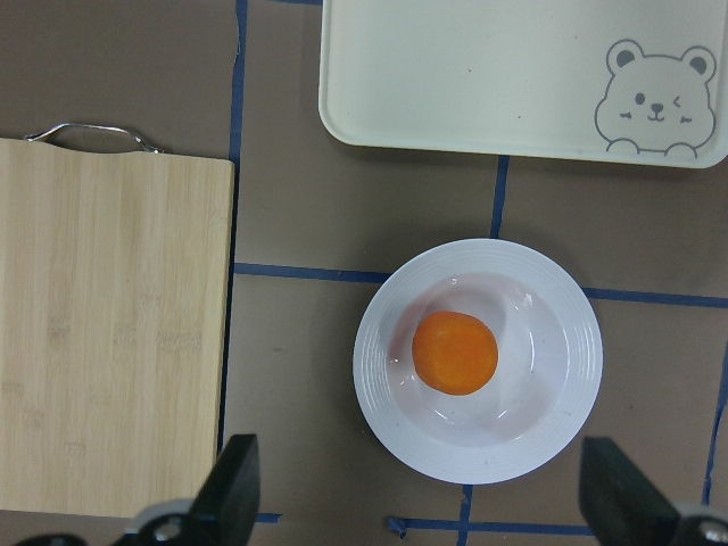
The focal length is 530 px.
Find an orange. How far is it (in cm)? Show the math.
Pixel: (453, 346)
Endpoints: (412, 352), (497, 352)
Size in pixels = 497 - 412 = 85 px
True size ~ 7.1 cm
Distance = focal length * true size / size in pixels = 530 * 7.1 / 85 = 44.3 cm
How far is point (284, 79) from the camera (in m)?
0.462
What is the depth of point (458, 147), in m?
0.474
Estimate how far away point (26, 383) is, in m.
0.467
